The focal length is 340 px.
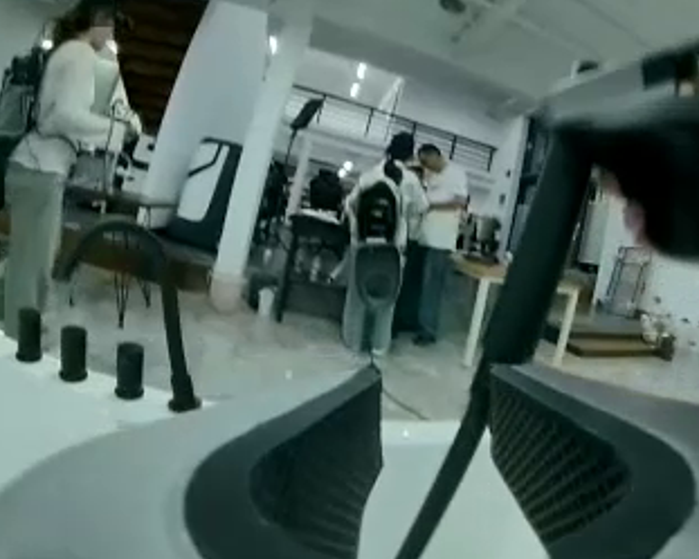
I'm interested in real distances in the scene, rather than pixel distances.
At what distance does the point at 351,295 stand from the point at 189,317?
1139mm

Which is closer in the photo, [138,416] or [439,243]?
[138,416]

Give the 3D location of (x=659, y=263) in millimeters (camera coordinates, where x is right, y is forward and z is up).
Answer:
(4414, 3677, 19)

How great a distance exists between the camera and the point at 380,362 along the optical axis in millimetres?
2335

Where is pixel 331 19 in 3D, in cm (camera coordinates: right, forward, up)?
(-26.7, 252.4, 230.1)

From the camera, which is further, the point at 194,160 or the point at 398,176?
the point at 194,160

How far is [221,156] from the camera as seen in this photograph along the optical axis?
9.808 ft

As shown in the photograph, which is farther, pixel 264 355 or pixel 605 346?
pixel 605 346

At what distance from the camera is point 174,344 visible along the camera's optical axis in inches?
21.37

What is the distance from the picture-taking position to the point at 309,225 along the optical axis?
261.3 cm

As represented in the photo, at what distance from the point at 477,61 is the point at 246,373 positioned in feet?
10.742

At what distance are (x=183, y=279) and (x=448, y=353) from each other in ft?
7.523

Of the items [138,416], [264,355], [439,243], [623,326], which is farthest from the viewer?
[623,326]

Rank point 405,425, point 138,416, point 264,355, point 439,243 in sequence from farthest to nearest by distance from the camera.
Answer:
point 439,243 → point 264,355 → point 405,425 → point 138,416

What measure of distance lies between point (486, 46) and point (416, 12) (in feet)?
2.633

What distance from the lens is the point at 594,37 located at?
1.858 metres

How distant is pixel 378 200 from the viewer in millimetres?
2160

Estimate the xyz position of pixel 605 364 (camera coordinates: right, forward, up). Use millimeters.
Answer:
(2451, 2793, -969)

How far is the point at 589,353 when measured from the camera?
9.623ft

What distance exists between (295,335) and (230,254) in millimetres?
847

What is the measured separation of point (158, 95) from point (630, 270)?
7224 mm

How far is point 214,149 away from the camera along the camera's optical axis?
300.7 centimetres

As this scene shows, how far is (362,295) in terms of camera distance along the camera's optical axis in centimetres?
238.9
